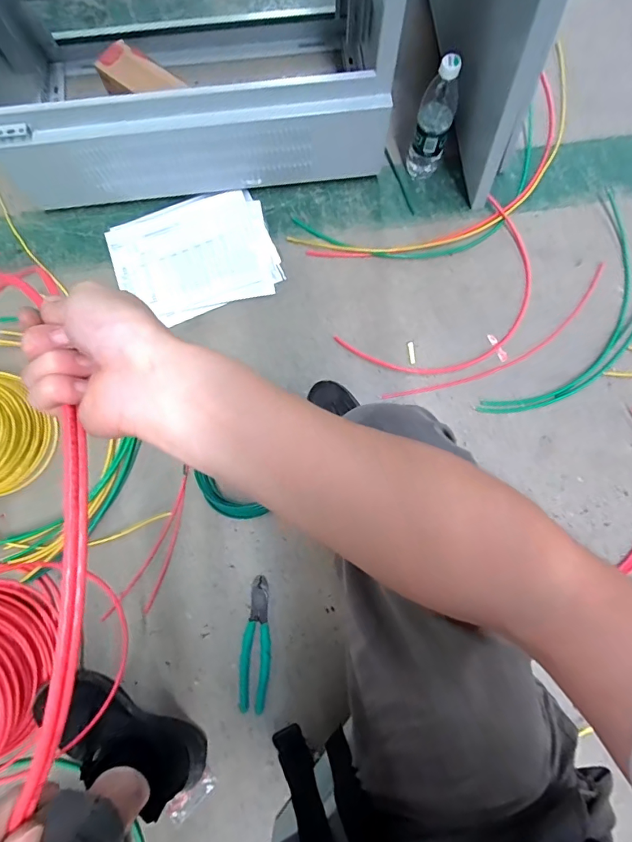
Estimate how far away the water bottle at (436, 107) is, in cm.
82.6
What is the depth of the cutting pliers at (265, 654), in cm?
73.7
